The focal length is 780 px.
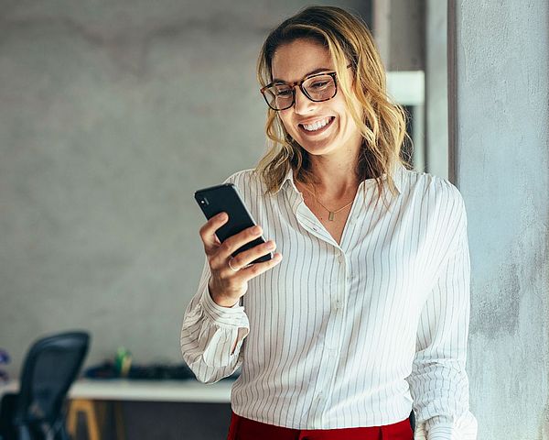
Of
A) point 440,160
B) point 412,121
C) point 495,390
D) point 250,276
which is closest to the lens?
point 250,276

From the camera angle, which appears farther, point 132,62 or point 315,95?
point 132,62

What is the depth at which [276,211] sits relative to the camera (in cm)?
148

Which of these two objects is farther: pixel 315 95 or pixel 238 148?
pixel 238 148

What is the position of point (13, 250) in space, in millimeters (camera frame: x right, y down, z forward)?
(-1757, 206, 5262)

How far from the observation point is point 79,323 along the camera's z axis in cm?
522

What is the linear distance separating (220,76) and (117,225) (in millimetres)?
1206

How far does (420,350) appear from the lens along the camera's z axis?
57.5 inches

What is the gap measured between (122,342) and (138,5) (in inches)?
89.0

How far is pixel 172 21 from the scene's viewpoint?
5277 mm

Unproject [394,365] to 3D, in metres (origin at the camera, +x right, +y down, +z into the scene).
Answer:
(0.21, 0.25, 1.38)

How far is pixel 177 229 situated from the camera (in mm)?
5195

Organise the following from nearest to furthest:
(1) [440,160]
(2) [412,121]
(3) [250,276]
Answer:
(3) [250,276] < (1) [440,160] < (2) [412,121]

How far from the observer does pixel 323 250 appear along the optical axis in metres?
1.40

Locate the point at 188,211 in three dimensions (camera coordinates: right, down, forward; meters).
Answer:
(-0.58, -0.06, 5.21)

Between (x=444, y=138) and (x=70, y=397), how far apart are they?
2598 millimetres

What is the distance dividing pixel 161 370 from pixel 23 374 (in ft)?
3.53

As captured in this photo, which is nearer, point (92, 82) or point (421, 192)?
point (421, 192)

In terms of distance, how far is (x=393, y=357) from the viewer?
53.9 inches

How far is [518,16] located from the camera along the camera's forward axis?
65.4 inches

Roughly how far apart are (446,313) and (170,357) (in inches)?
154

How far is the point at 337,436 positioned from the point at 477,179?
0.64 m

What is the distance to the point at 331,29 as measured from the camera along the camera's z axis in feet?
4.75
